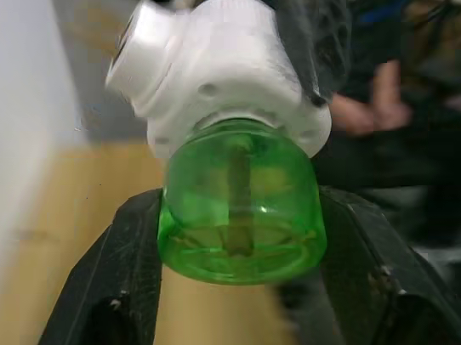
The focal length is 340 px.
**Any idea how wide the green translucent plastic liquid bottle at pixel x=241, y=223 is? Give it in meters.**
0.039 m

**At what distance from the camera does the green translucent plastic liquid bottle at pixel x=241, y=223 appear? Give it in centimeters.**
7.4 cm

